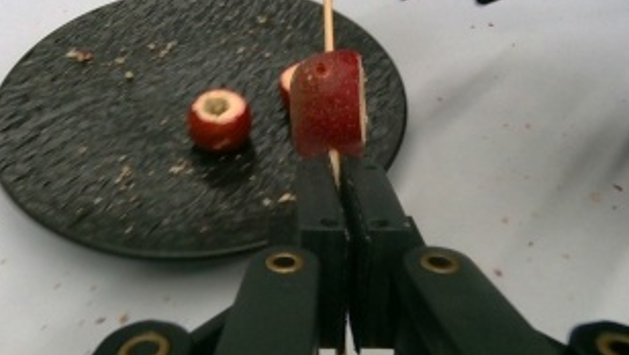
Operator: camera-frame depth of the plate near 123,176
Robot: 198 millimeters
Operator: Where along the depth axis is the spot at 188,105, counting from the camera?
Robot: 237 millimeters
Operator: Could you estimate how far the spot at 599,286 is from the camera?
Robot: 195 millimeters
